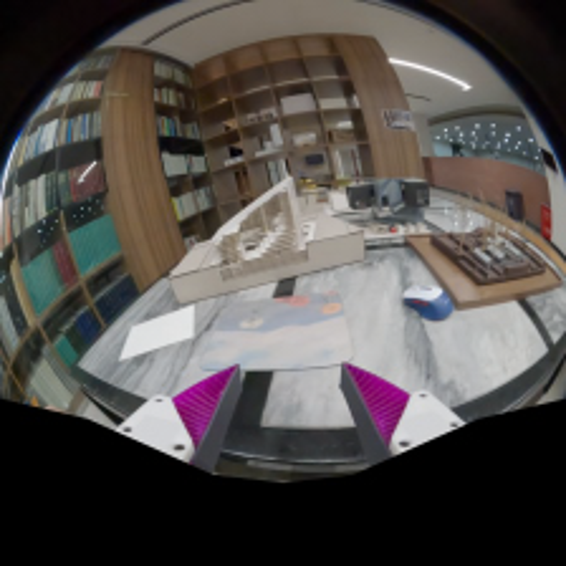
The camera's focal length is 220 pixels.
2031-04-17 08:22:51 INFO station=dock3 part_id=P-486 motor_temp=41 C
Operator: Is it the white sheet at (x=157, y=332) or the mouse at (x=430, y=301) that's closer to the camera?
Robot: mouse
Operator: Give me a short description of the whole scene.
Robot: A gripper with two magenta-padded fingers faces a marbled table in a room lined with tall wooden bookshelves. On the table are a pale architectural model, a darker model on a brown board, a mouse, a patterned mat and a white sheet. Some shelves are packed with books, while others are partly empty.
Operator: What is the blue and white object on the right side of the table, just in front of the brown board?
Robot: A computer mouse
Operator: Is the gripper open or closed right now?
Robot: Open
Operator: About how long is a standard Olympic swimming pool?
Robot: An Olympic swimming pool is 50 metres long.
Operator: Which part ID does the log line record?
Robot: The log line records part ID P-486.
